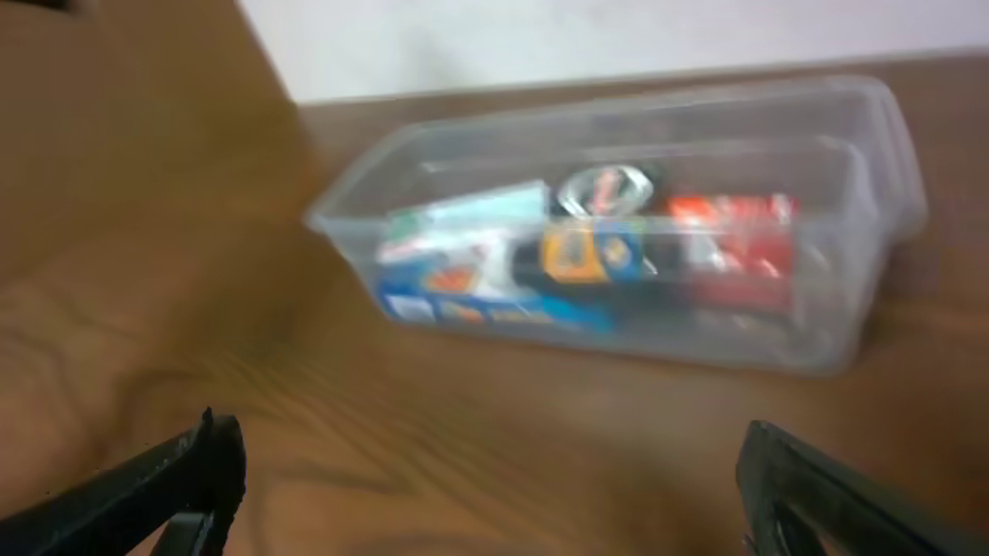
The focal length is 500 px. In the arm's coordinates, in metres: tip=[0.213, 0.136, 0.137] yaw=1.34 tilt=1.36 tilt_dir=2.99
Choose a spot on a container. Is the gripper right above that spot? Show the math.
Container: pixel (620, 232)
Going straight down, the gripper lands: below the image
Error right in the image ≈ 0.043 m
Error up in the image ≈ 0.141 m
Image right, in the arm's axes = (cos(yaw), sin(yaw)) = (cos(1.34), sin(1.34)) = (0.229, 0.973)
Image up, in the arm's axes = (-sin(yaw), cos(yaw)) = (-0.973, 0.229)
Move = error right × image right + error up × image up = 0.043 × (0.229, 0.973) + 0.141 × (-0.973, 0.229) = (-0.127, 0.074) m
Goal = tip + move = (0.213, 0.136) + (-0.127, 0.074) = (0.086, 0.210) m
Length of the move = √((-0.127)² + 0.074²) = 0.147 m
Lined up (within 0.02 m)? 0.147 ≥ 0.02, so no
